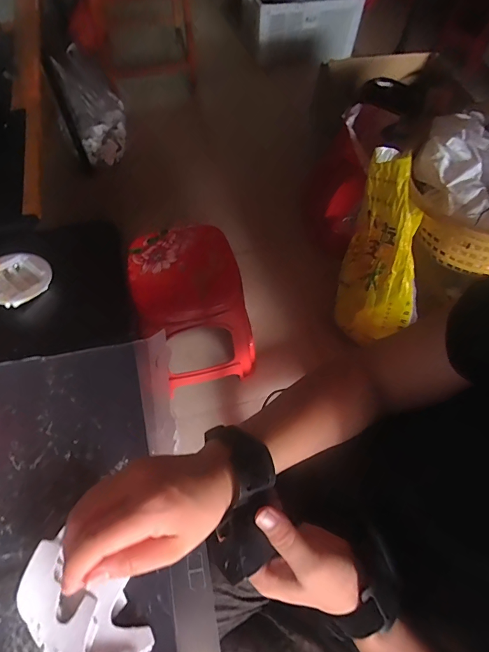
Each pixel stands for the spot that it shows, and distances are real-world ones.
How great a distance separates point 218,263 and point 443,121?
68.9cm

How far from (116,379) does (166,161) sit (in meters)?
2.12

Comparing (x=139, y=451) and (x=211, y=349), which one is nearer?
(x=139, y=451)

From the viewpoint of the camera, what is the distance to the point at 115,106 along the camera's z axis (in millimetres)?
1743

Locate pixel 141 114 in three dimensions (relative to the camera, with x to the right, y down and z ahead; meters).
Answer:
(-0.578, -1.182, 2.062)

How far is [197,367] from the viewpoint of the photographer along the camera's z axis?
1.19 meters

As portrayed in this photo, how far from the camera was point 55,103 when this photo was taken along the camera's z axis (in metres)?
1.49

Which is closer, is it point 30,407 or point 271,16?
point 30,407

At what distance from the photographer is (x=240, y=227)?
7.799ft

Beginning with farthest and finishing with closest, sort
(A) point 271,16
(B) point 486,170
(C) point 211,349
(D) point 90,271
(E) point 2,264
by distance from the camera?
(A) point 271,16, (C) point 211,349, (B) point 486,170, (D) point 90,271, (E) point 2,264

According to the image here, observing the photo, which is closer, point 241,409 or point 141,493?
point 141,493

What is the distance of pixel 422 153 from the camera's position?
98.3cm

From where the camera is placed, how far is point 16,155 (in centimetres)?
67.5

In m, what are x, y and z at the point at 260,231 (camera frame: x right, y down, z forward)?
(0.100, -0.604, 2.361)

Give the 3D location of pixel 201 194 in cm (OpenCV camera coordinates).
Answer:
(-27.1, -82.8, 232.6)

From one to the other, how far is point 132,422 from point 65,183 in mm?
1666

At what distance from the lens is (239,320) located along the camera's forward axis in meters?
1.02

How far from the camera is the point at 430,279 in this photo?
1150 millimetres

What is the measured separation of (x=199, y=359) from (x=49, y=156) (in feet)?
3.93

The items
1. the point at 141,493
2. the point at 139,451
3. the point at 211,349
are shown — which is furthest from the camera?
the point at 211,349

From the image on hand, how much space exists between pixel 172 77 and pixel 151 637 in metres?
2.15

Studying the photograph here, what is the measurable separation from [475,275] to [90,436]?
41.22 inches

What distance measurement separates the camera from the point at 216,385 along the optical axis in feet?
3.83
